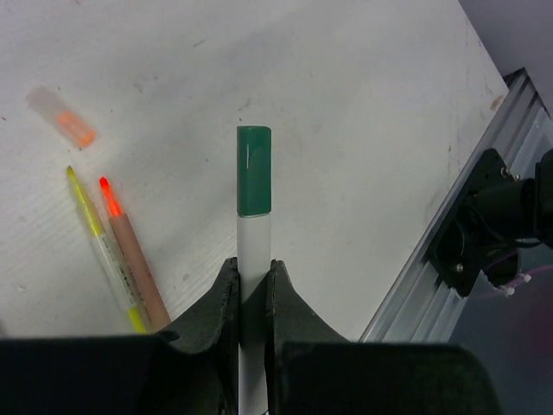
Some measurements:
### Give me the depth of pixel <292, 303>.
96 mm.

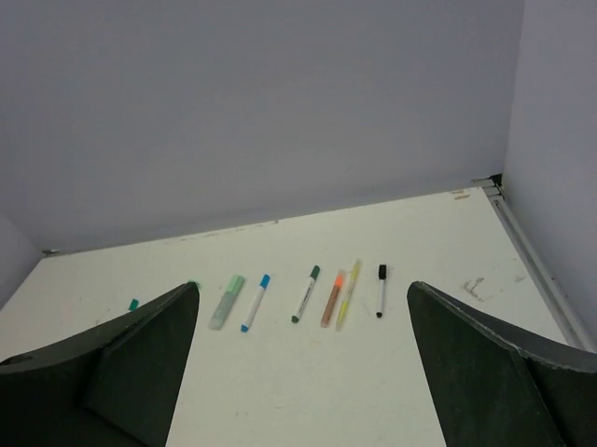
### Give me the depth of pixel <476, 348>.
91 mm.

